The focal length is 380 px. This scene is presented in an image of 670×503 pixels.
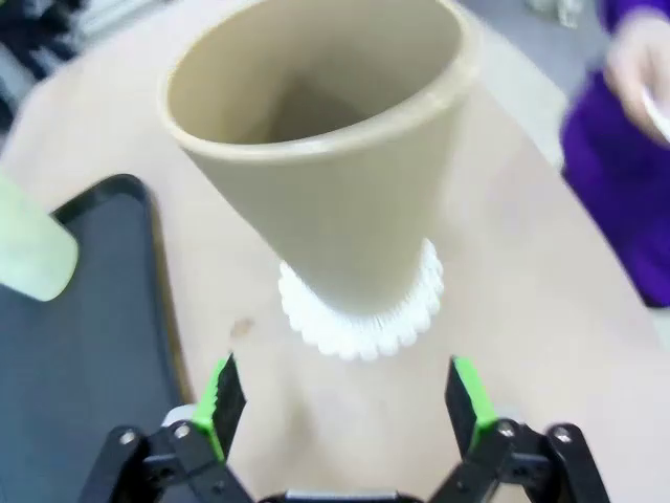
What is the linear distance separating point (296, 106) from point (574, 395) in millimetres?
202

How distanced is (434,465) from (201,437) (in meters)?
0.134

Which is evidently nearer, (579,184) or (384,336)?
(384,336)

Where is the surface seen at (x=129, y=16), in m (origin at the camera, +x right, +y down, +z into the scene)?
(-2.026, -2.353, 2.695)

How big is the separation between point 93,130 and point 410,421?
1.434 feet

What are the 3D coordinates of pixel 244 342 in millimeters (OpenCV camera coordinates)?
(-57, 48, 219)

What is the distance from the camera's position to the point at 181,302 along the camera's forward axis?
0.237 m

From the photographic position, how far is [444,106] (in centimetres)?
7.0

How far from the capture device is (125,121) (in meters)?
0.350

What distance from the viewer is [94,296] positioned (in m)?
0.250

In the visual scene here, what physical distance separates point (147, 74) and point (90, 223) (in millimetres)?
224

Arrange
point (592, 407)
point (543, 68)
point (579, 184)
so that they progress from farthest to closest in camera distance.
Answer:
point (543, 68) > point (579, 184) > point (592, 407)

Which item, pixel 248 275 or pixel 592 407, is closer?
pixel 592 407

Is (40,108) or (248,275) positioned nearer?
(248,275)

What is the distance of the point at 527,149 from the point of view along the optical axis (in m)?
0.245

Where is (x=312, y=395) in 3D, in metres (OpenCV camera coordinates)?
(-0.015, 0.074, 0.199)

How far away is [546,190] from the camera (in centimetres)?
22.8

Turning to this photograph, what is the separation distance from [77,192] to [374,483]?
1.195 feet

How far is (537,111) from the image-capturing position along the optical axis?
133.3 centimetres

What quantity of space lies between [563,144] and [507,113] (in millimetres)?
216

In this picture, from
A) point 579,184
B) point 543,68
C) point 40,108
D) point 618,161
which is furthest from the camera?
point 543,68

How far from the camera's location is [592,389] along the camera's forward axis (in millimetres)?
172

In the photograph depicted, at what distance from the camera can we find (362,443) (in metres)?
0.184
